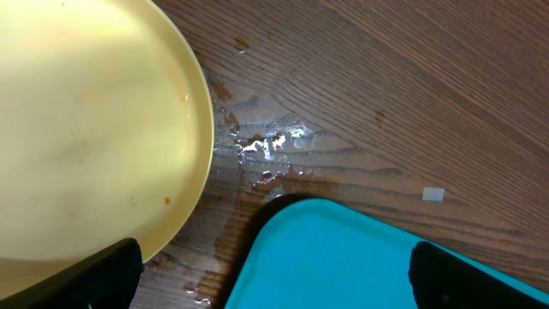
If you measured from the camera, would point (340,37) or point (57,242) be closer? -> point (57,242)
